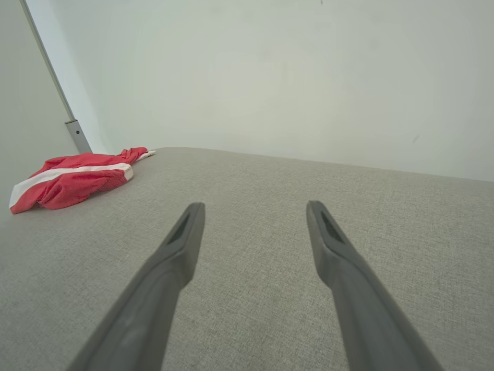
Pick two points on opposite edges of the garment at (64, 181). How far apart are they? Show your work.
Actual size ≈ 20.6 cm
Endpoints: (12, 190), (132, 171)
Size in the image = √((132 − 12)² + (190 − 171)²) = 121 px
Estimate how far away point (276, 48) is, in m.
0.55
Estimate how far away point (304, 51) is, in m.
0.52
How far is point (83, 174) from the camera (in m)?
0.38
